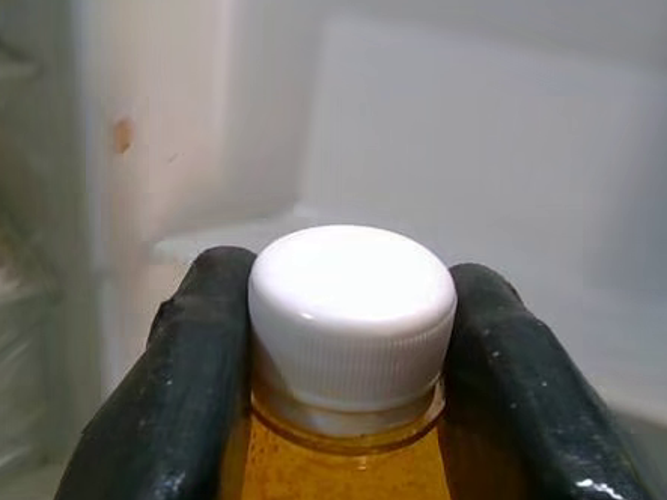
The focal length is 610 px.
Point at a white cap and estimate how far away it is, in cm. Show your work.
Pixel: (351, 303)
Opposite edges: (255, 331), (449, 331)
Apparent span = 449 − 255 = 194 px
Real span ≈ 2.5 cm
Depth = focal length × real span ÷ apparent span = 610 × 2.5 ÷ 194 = 7.9 cm
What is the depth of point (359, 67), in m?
0.282
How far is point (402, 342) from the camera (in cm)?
7.3
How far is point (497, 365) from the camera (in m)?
0.069
